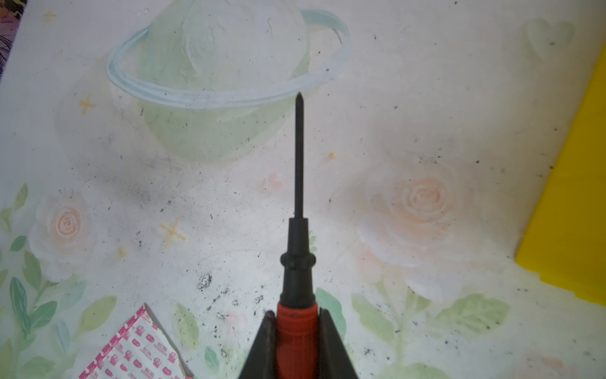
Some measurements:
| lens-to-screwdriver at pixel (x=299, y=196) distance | 9.2 centimetres |
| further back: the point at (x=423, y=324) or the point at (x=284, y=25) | The point at (x=284, y=25) |
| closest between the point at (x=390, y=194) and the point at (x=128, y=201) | The point at (x=390, y=194) |
